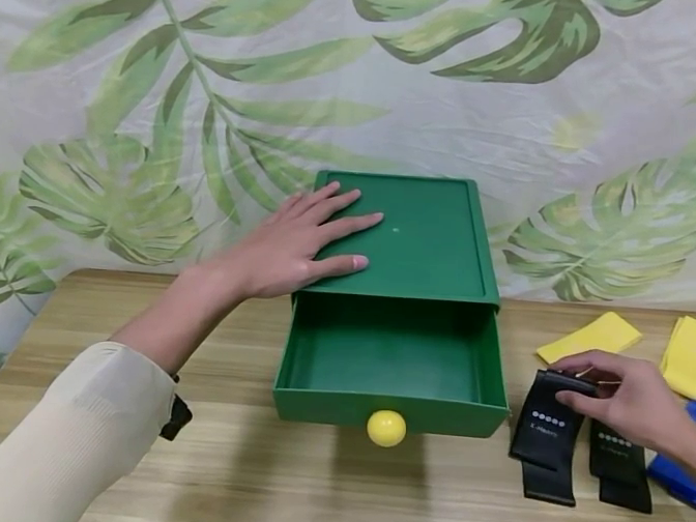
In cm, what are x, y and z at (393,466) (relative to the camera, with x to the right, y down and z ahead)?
(5.0, 25.1, 55.0)

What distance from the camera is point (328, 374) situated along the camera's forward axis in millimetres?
458

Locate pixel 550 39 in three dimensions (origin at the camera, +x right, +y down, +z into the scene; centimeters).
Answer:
(17.7, -21.5, 44.0)

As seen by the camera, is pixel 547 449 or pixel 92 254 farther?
pixel 92 254

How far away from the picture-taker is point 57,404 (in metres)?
0.32

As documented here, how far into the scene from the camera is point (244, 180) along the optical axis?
59.0 cm

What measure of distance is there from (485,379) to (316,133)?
331 mm

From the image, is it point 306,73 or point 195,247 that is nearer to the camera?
point 306,73

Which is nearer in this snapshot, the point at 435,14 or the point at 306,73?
the point at 435,14

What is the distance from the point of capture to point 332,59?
0.48 metres

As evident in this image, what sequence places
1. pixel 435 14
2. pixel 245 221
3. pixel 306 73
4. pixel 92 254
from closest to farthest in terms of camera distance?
1. pixel 435 14
2. pixel 306 73
3. pixel 245 221
4. pixel 92 254

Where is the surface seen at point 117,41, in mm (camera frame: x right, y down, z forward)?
(-200, -212, 436)

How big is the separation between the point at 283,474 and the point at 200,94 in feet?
1.47

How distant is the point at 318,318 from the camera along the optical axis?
0.51m

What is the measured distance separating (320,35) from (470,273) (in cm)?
28.0

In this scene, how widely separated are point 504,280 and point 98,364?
541 millimetres

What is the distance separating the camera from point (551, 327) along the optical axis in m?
0.68

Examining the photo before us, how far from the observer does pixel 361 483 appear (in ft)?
1.75

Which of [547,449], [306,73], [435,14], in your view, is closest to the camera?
[435,14]

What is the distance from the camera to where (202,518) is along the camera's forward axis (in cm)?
50.1

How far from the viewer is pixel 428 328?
514 millimetres

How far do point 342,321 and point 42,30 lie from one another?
38.2cm

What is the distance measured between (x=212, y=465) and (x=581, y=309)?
528mm
